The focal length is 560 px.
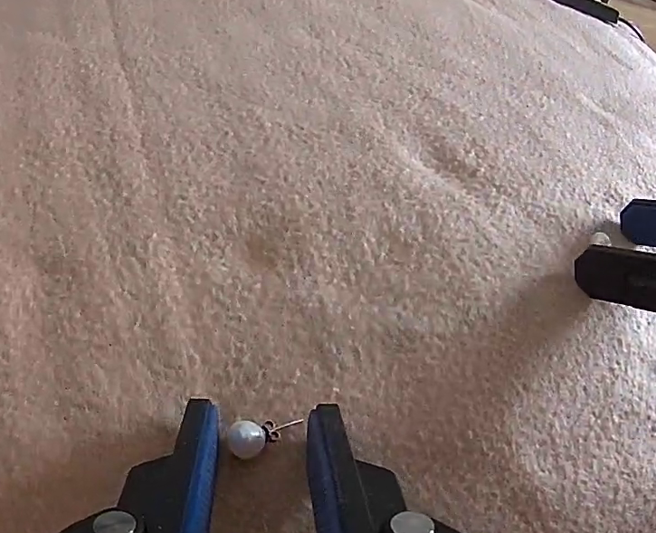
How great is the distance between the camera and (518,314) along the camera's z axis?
0.166 metres

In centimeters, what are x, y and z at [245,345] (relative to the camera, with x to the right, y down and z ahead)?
(-2.0, 2.0, 13.7)

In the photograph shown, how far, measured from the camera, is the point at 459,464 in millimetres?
131

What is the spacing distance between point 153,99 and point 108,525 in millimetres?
153

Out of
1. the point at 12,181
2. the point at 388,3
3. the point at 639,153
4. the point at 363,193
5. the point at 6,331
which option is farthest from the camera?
the point at 388,3

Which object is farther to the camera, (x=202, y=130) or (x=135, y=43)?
(x=135, y=43)

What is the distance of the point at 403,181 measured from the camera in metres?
0.187

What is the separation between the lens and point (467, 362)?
0.494ft

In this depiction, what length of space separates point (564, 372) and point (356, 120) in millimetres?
114

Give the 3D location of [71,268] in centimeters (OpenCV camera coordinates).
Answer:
(-6.7, 0.0, 13.6)

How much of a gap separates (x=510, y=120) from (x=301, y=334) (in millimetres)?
148

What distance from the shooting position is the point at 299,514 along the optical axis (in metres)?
0.115

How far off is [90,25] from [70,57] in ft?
0.086

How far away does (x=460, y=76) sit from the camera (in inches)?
9.63

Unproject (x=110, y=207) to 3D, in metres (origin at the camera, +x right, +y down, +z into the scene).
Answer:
(-0.062, -0.017, 0.151)

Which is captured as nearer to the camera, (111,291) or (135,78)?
(111,291)

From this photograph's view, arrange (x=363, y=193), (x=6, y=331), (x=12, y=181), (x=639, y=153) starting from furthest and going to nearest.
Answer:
(x=639, y=153) → (x=363, y=193) → (x=12, y=181) → (x=6, y=331)

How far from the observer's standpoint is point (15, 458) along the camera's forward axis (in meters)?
0.104

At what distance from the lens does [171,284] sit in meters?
0.142

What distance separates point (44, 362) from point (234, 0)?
0.630ft

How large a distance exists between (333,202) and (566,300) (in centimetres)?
8.4

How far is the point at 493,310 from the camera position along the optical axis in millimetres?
164

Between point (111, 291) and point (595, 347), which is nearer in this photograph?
point (111, 291)
